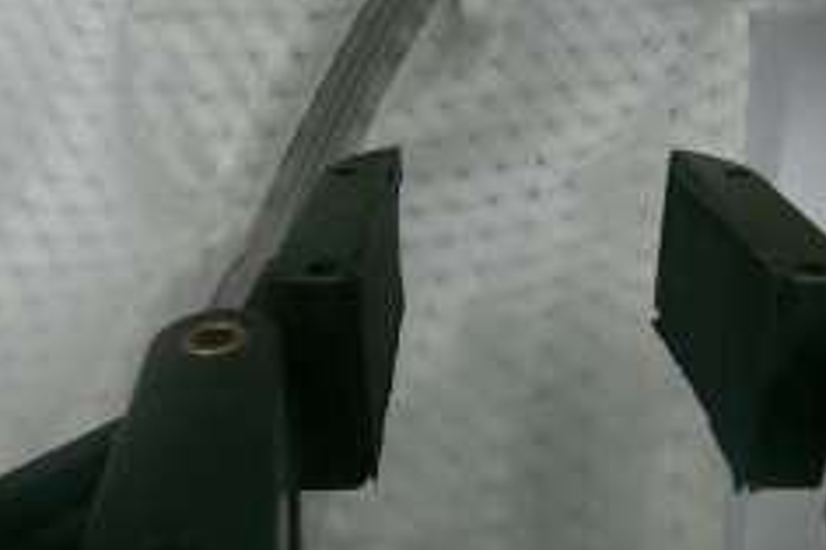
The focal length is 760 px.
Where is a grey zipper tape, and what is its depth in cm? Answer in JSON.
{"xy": [344, 75], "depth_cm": 12.9}
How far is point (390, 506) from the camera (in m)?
0.124
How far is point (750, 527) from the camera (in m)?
0.120
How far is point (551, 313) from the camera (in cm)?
12.9
